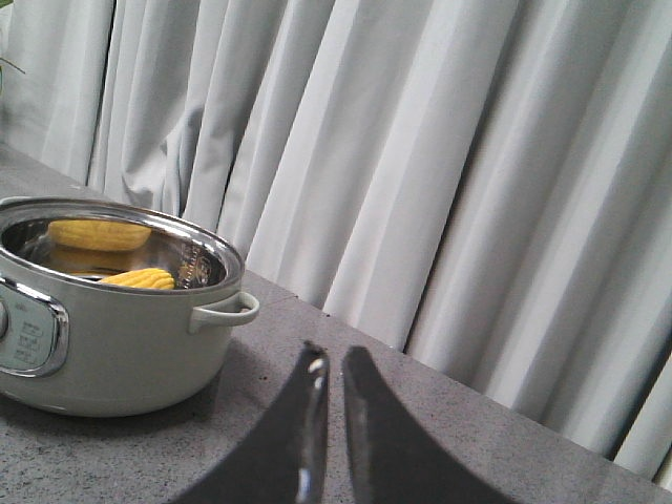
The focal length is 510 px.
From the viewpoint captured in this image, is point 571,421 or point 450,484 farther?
point 571,421

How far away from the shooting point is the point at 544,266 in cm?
71.2

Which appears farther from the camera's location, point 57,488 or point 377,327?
point 377,327

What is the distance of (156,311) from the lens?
1.386 feet

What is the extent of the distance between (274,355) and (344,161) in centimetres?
34.0

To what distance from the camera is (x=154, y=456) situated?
1.430 feet

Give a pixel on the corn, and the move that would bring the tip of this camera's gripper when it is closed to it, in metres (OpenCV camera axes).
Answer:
(143, 278), offset (-0.209, 0.008, 0.428)

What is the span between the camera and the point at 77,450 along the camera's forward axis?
0.415 metres

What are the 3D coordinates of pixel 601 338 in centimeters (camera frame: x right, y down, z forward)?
(35.2, 13.1, 69.9)

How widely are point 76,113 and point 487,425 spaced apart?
1037 millimetres

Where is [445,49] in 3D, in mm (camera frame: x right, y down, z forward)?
(144, -260, 704)

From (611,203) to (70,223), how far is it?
2.124 ft

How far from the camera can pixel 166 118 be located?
104.8 centimetres

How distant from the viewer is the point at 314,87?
2.728ft

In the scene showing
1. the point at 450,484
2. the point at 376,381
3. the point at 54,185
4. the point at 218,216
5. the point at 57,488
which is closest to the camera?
the point at 450,484

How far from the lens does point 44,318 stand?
0.399m

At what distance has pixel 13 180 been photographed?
1.021 meters

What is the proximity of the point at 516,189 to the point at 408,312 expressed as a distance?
0.242 m
